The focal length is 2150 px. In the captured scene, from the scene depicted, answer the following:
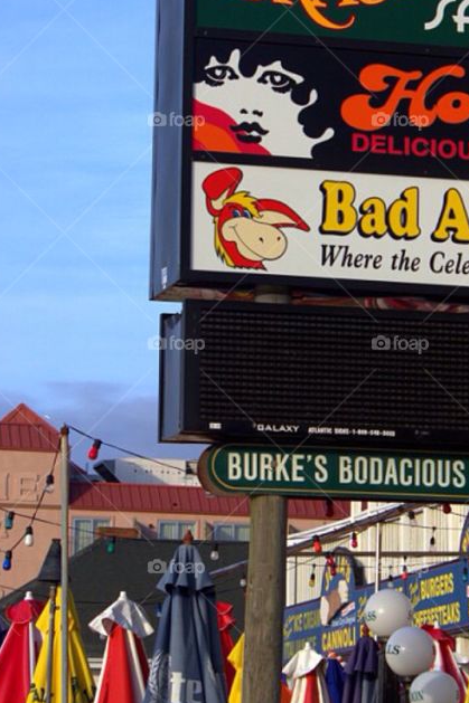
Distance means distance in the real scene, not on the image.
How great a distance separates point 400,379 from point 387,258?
966 mm

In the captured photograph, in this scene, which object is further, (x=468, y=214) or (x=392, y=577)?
(x=392, y=577)

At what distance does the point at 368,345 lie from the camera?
49.6ft

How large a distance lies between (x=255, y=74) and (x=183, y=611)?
4.34m

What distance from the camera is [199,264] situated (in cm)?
1527

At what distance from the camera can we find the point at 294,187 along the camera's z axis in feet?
50.9

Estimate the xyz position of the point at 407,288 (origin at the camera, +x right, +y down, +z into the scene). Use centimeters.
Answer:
(126, -45, 1560)

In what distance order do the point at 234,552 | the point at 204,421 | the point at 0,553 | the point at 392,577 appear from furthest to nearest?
the point at 0,553
the point at 234,552
the point at 392,577
the point at 204,421

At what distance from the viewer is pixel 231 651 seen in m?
24.8

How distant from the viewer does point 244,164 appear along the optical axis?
609 inches

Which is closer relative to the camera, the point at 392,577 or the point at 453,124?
the point at 453,124

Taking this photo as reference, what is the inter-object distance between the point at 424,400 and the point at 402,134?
1996 mm

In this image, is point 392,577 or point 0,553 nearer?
point 392,577

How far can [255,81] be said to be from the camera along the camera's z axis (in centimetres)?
1554

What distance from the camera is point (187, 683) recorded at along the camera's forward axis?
16.8 metres

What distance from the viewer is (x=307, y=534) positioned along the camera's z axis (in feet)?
107

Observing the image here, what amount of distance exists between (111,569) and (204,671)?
1560 inches

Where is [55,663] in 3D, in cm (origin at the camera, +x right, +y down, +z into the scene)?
(-172, 301, 2096)

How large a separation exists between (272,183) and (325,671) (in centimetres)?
889

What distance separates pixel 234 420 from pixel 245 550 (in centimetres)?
3743

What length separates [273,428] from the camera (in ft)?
49.1

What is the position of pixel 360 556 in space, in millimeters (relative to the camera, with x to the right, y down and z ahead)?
(1762, 2851, 30053)

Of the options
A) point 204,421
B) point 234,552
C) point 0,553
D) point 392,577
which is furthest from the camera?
point 0,553
